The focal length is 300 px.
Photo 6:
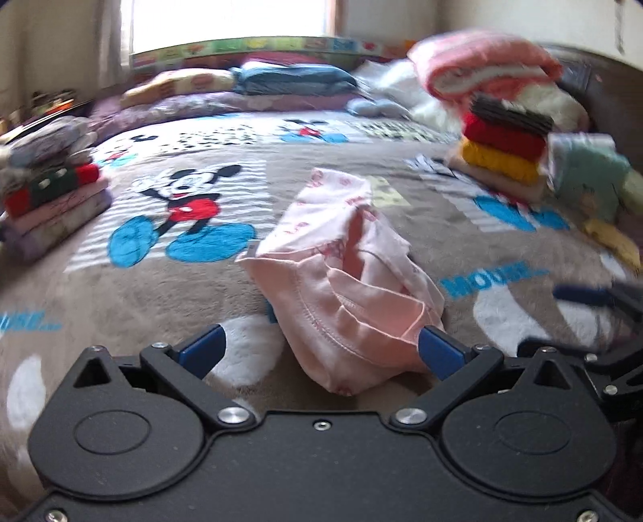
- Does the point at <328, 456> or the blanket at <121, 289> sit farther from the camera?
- the blanket at <121, 289>
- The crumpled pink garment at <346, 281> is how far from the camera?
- about 0.228 m
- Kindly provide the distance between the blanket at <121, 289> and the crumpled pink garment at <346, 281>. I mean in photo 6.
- about 0.236 m
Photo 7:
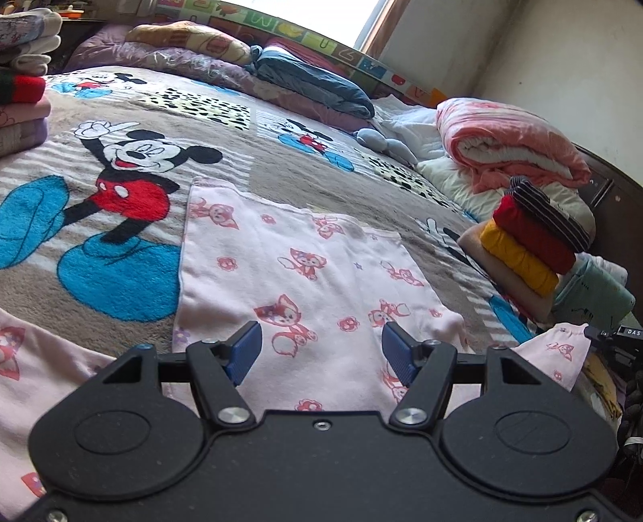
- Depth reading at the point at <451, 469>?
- about 0.044 m
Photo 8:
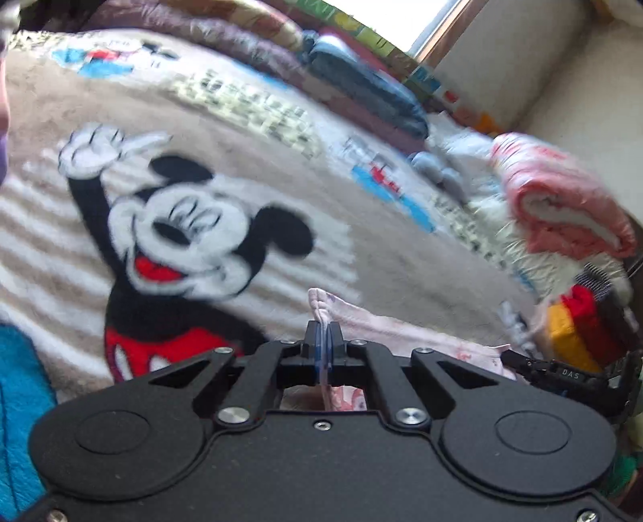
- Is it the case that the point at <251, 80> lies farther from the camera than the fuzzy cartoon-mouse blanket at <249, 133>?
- yes
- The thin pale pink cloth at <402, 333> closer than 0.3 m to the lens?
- yes
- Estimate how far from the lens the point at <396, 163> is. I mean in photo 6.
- about 0.616 m
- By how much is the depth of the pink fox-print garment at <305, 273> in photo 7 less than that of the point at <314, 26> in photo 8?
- 0.805 m
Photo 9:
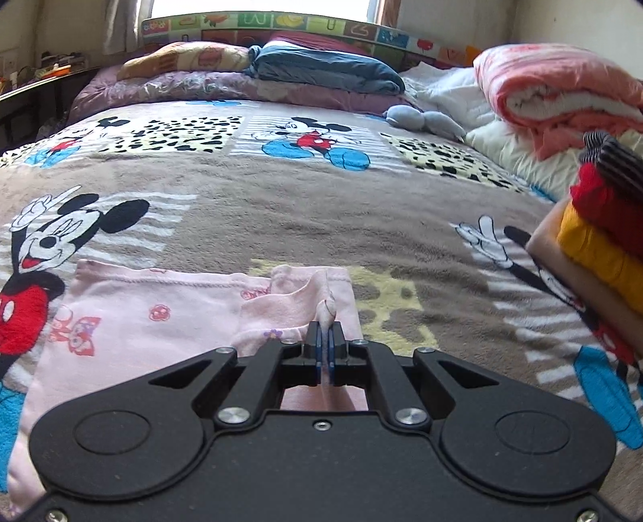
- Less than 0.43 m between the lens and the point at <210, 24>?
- no
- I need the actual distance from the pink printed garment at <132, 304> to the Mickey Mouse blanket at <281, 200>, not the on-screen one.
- about 0.197 m
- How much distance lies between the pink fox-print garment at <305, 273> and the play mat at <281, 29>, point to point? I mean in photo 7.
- about 1.540 m
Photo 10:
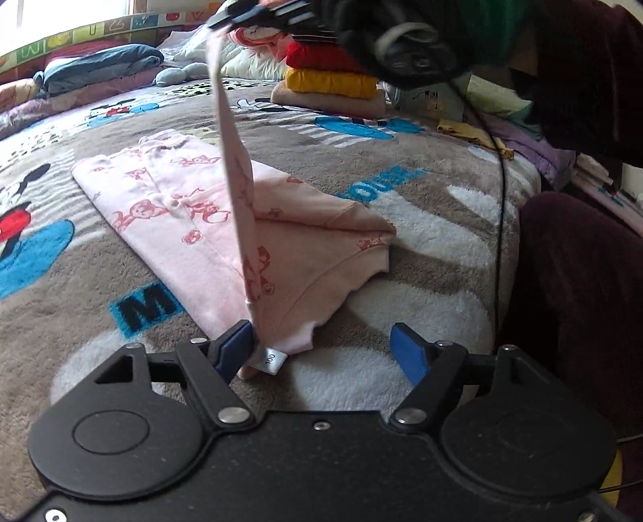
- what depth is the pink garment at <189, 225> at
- about 0.205 m
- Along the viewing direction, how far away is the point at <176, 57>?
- about 0.985 m
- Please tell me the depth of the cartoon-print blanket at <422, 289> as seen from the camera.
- about 0.195 m
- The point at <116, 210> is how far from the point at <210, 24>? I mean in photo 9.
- about 1.346 m
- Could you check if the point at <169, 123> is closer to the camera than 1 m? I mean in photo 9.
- yes
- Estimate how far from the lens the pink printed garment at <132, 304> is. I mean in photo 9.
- about 0.178 m
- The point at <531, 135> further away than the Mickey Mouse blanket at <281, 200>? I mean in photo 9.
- yes
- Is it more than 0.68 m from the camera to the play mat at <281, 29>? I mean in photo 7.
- yes
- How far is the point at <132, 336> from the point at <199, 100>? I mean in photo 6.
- about 1.231 m
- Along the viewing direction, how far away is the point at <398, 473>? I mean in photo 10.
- about 0.042 m
